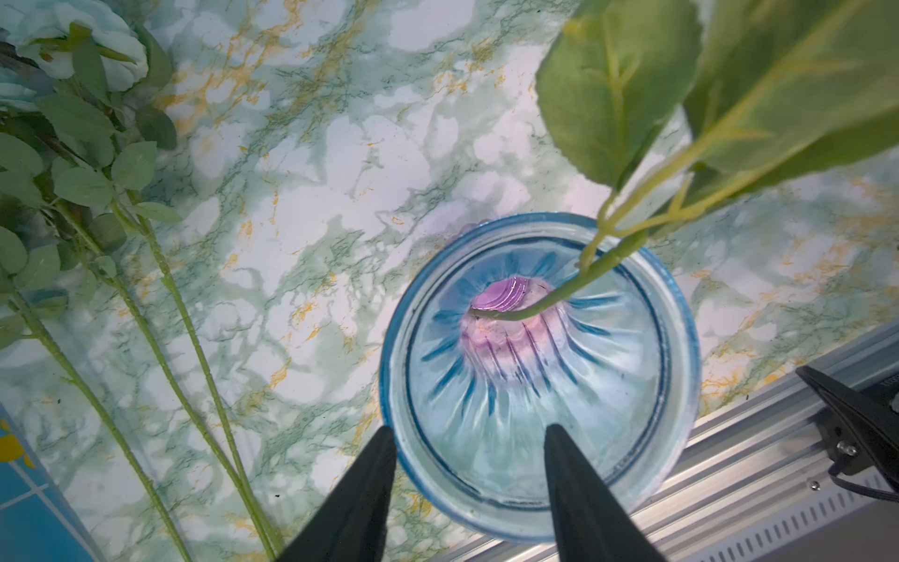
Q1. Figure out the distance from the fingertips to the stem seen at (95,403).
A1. 41.8 cm.

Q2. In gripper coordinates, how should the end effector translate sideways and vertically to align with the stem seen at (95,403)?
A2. Left 35.5 cm, down 16.0 cm.

